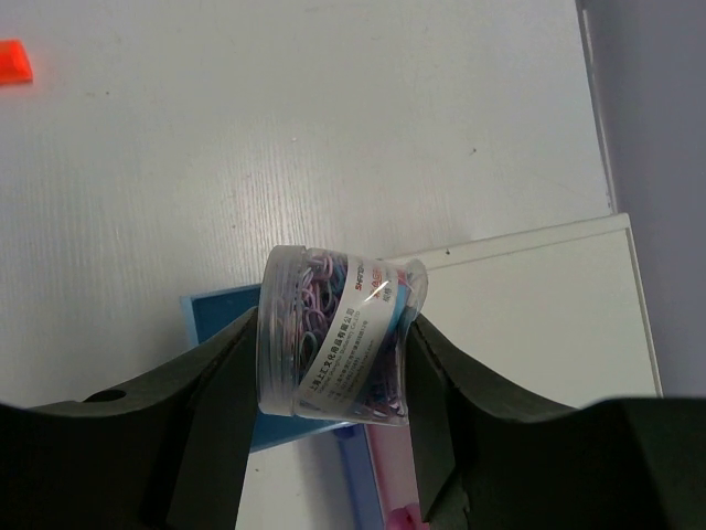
Q1. The orange-capped marker located at 20,72, relative to the gripper: left side or right side?
A. left
B. right
A1. A.

Q2. Would a 340mm advance of the TCP along its approach vector fall short of the orange-capped marker located at 20,72?
A. Yes
B. No
A2. B.

